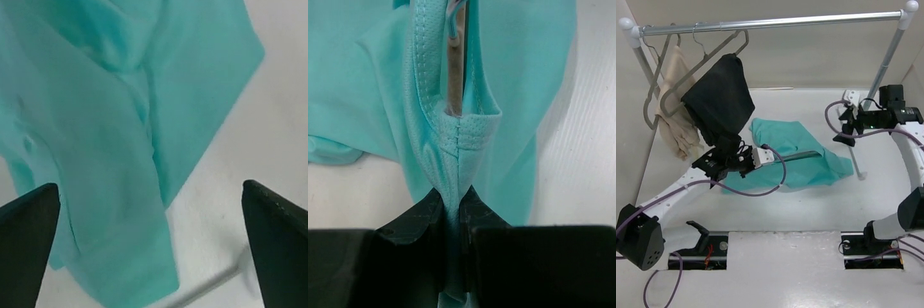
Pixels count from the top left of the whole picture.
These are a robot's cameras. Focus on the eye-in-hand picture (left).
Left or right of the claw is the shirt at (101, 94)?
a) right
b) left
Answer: b)
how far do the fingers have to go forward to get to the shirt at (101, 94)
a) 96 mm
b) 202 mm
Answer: b)
